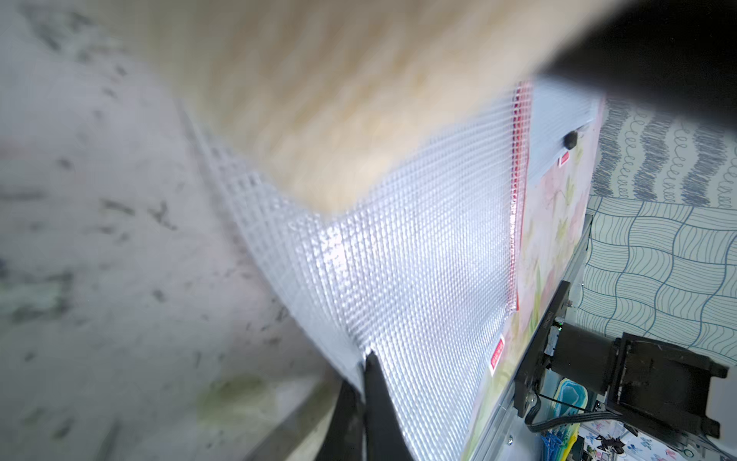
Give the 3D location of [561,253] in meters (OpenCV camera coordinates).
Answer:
(0.252, 0.034, 0.329)

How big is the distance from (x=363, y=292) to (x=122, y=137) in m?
0.069

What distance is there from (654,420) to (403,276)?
354mm

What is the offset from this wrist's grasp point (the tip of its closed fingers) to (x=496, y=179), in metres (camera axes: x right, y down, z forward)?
(0.069, -0.073, 0.039)

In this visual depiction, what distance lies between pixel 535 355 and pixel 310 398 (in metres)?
0.311

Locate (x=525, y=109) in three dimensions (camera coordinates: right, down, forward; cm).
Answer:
(9.0, -6.1, 14.4)

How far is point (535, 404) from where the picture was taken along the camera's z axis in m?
0.326

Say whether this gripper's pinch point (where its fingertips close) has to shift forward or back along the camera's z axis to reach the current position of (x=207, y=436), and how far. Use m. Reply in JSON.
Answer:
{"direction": "back", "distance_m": 0.034}

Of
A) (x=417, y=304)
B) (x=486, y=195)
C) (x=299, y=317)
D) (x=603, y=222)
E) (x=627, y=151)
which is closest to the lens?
(x=299, y=317)

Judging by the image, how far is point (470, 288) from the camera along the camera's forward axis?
0.141m

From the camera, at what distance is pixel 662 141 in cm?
40.7

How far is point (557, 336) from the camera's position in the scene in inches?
13.06

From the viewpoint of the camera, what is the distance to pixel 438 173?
0.098m

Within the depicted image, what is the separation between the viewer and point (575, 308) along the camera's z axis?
55.5cm

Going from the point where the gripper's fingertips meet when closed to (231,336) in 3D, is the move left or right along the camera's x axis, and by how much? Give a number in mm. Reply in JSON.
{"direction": "left", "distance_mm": 31}

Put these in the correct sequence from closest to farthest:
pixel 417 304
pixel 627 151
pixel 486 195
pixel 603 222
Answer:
1. pixel 417 304
2. pixel 486 195
3. pixel 627 151
4. pixel 603 222

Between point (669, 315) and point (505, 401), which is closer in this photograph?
point (505, 401)

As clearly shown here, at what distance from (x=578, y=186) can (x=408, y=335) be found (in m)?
0.364

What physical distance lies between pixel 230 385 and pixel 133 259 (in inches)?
1.37

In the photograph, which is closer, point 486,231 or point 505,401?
point 486,231

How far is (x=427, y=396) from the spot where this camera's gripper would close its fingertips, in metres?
0.058

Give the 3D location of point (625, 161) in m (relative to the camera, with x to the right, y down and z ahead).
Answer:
(0.450, -0.103, 0.442)

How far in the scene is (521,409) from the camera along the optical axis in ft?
0.967

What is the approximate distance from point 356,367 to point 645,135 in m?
0.593

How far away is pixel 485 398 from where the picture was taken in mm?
202

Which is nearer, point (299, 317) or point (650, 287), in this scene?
point (299, 317)

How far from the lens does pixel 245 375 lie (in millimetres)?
63
